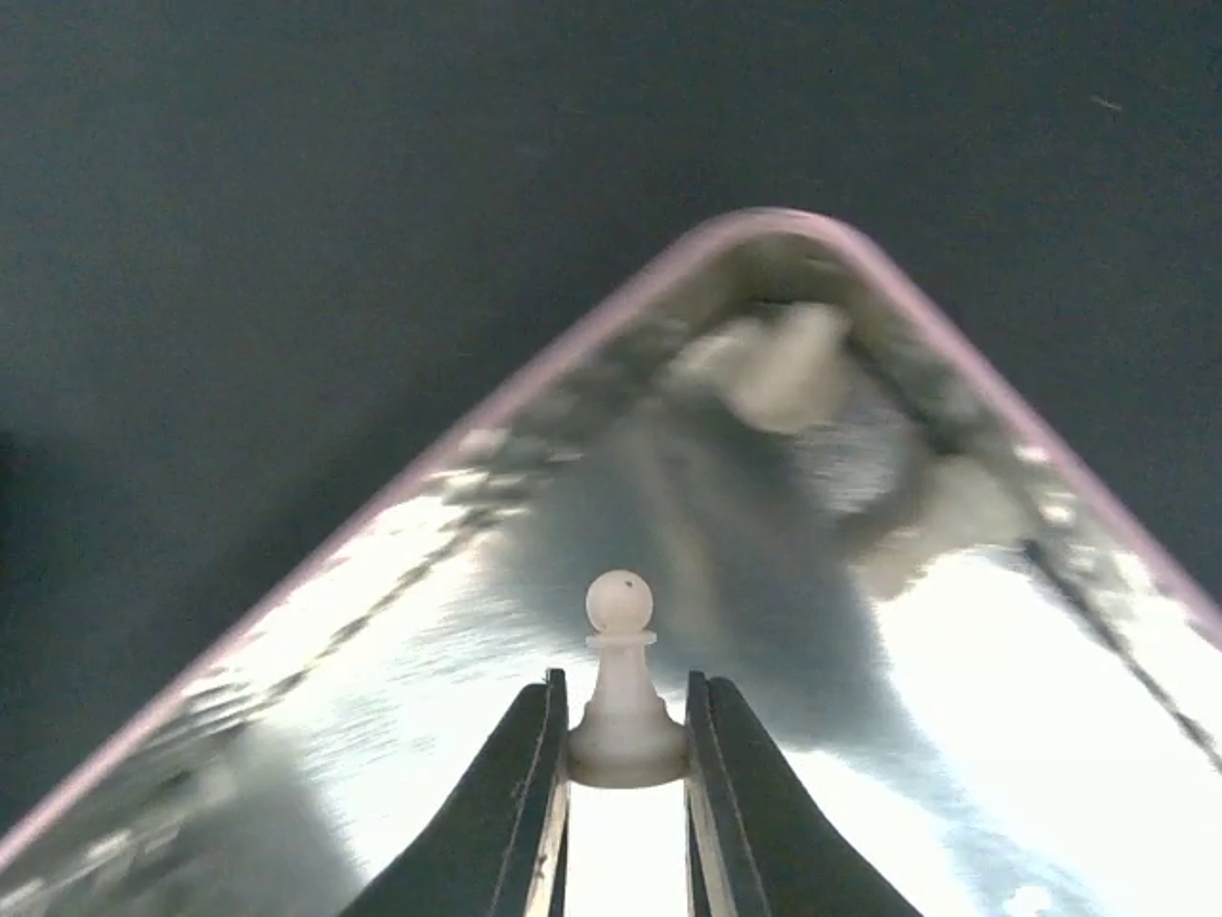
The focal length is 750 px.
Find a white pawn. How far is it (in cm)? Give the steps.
Position in the image: (621, 684)
Endpoints: (627, 572), (627, 788)
Size in the image = 788 - 572 = 216 px
Real size ≈ 2.6 cm
Depth = focal length * real size / size in the image = 750 * 2.6 / 216 = 9.0 cm
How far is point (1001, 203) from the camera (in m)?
0.125
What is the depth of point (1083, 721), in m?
0.118
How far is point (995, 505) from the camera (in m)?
0.121
